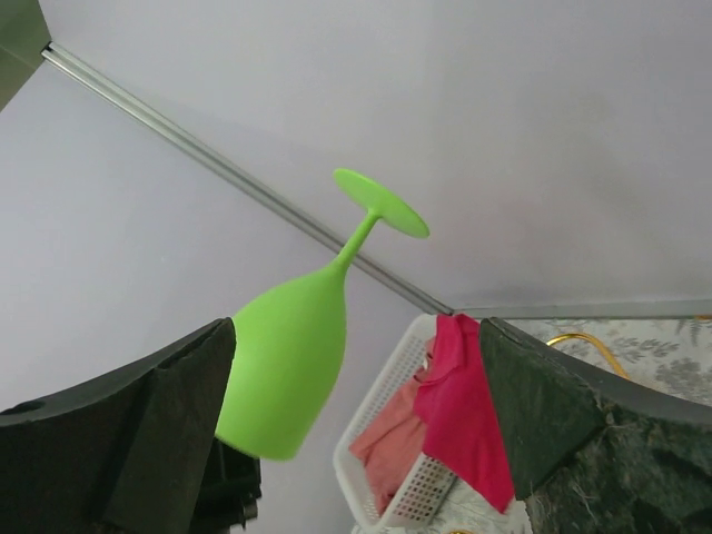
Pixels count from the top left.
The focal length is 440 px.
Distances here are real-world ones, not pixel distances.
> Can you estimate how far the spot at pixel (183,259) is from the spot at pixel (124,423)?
0.809 m.
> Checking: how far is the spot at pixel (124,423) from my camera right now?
0.080 m.
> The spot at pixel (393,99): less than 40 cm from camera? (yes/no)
No.
